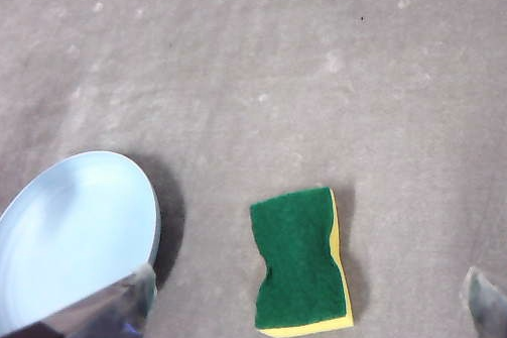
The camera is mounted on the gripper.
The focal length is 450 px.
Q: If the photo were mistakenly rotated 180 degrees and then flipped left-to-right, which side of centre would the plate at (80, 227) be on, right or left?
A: left
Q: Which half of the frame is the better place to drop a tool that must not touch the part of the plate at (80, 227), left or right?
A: right
